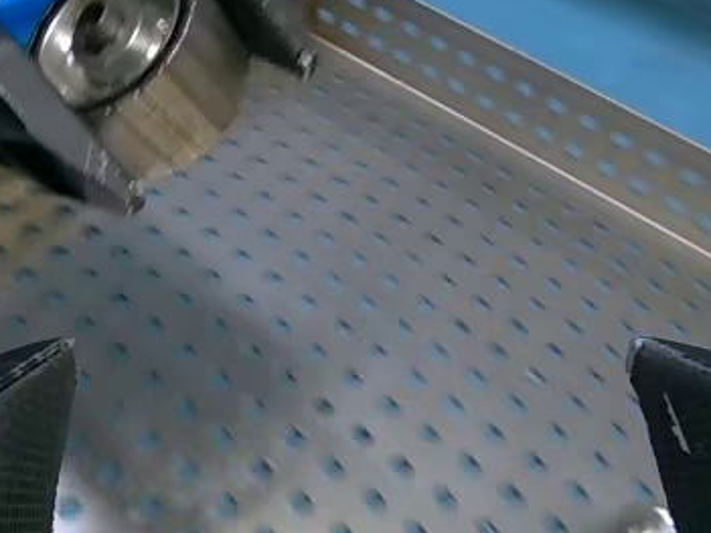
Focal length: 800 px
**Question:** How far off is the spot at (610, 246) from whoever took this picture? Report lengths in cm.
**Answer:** 33.3 centimeters

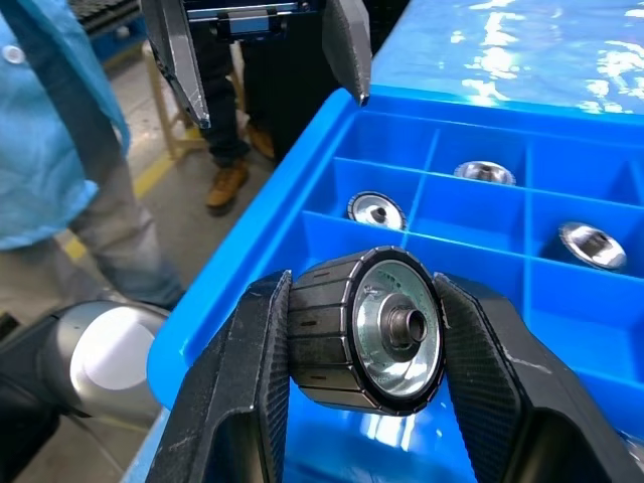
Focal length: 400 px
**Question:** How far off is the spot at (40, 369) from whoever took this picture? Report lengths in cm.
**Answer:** 29.5 centimeters

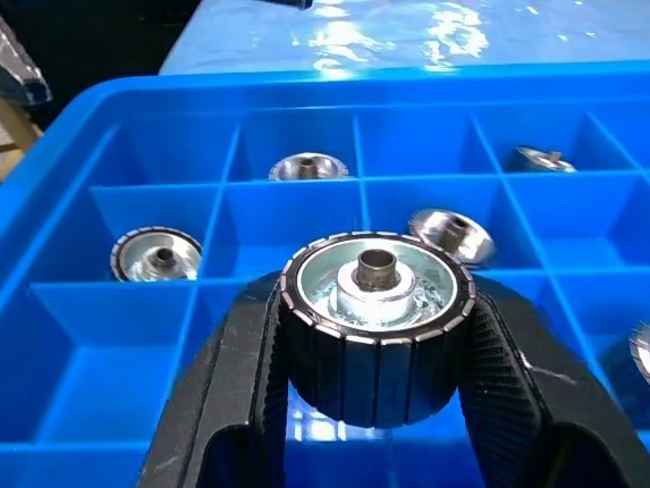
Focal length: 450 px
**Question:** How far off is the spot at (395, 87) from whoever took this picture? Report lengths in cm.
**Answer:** 19.5 centimeters

